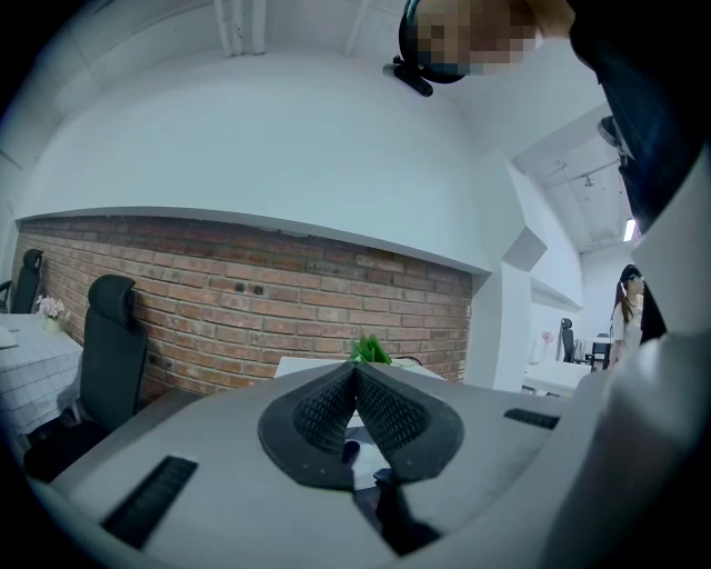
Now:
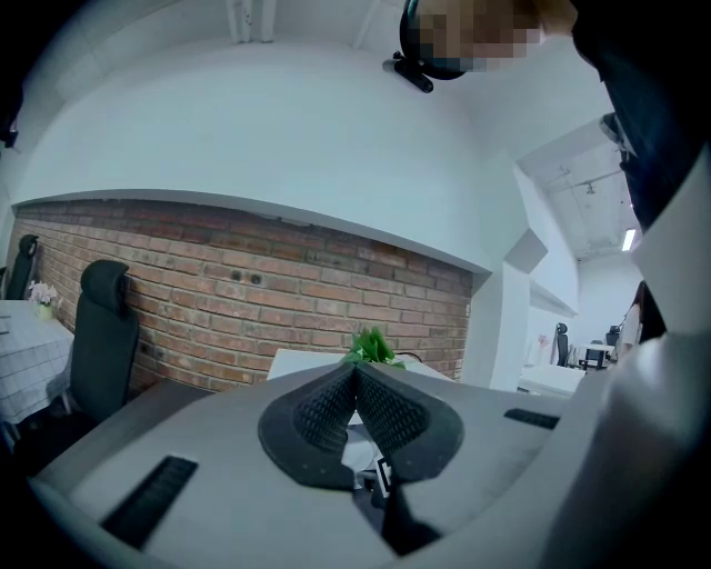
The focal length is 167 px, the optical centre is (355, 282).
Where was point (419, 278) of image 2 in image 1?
[418, 282]
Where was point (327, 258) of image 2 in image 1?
[326, 267]
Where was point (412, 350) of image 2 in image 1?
[414, 354]
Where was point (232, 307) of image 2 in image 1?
[237, 317]
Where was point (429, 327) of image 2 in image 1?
[430, 330]
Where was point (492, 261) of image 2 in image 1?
[491, 261]
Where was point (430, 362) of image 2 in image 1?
[432, 365]
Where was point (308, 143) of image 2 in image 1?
[303, 156]
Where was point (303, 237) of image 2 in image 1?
[303, 247]
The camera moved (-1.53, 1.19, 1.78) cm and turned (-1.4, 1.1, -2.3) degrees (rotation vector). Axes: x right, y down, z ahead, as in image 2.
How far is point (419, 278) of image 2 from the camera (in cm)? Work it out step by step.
In image 1: (418, 282)
Lens distortion: small
Corrected for the turn = (418, 282) rotated by (1.4, -1.1, 2.3) degrees = (414, 280)
Shift in x = 414 - 419 = -5 px, too small to triangulate
Estimated depth: about 74.4 cm
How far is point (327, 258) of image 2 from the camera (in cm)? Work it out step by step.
In image 1: (326, 267)
Lens distortion: small
Corrected for the turn = (326, 267) rotated by (1.4, -1.1, 2.3) degrees = (323, 262)
Shift in x = 323 - 327 = -4 px, too small to triangulate
Estimated depth: about 61.6 cm
